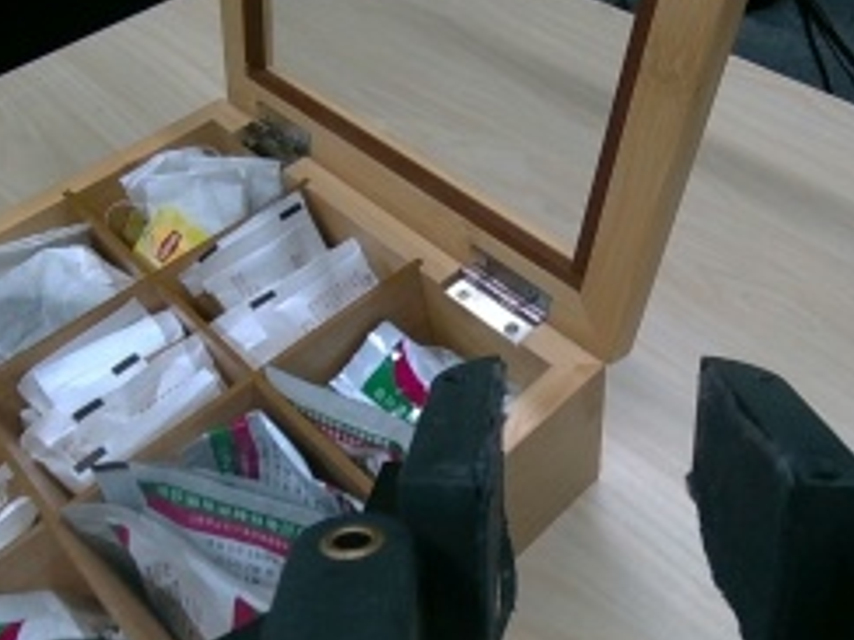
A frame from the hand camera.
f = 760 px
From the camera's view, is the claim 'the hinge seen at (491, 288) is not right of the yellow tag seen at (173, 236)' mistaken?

Yes.

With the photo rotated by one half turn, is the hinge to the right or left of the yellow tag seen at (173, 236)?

Left.

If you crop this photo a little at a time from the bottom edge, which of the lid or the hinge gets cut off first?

The hinge.

